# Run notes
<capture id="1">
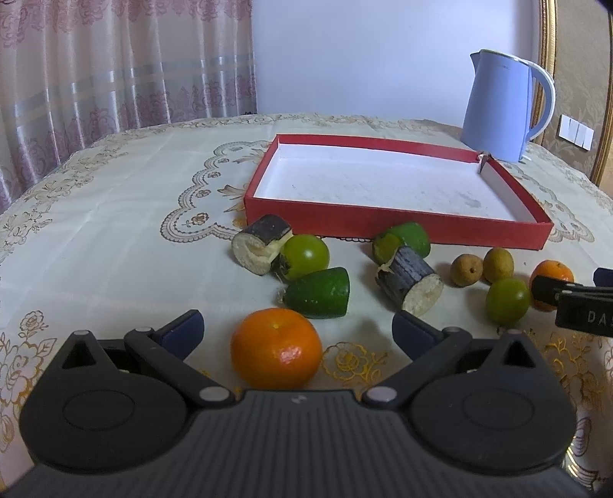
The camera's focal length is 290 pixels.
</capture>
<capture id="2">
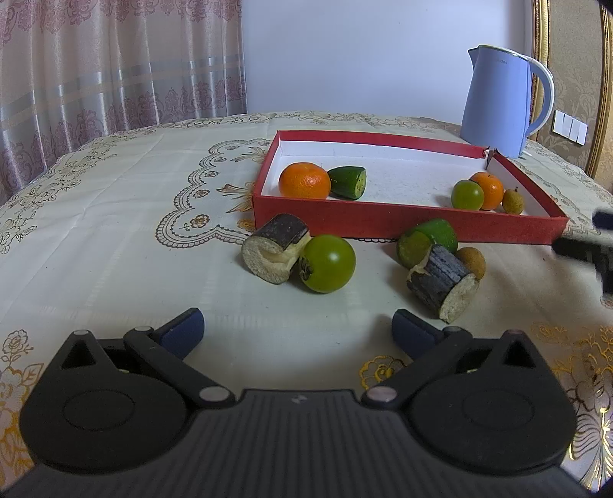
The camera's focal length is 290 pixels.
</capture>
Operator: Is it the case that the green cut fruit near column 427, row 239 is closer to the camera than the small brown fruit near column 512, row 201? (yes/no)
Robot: yes
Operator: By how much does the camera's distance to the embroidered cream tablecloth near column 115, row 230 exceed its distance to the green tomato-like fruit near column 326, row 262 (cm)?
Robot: 6.5 cm more distance.
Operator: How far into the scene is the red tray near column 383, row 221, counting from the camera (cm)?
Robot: About 19.8 cm from the camera.
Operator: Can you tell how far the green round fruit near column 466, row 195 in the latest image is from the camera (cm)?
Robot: 23.0 cm, roughly.
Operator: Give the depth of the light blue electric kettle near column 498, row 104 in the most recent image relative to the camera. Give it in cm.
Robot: That's 40.5 cm.
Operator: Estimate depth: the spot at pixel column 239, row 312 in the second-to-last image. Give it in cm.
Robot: It's about 17.2 cm away.
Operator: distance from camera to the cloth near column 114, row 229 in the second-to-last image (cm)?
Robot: It's 24.5 cm away.
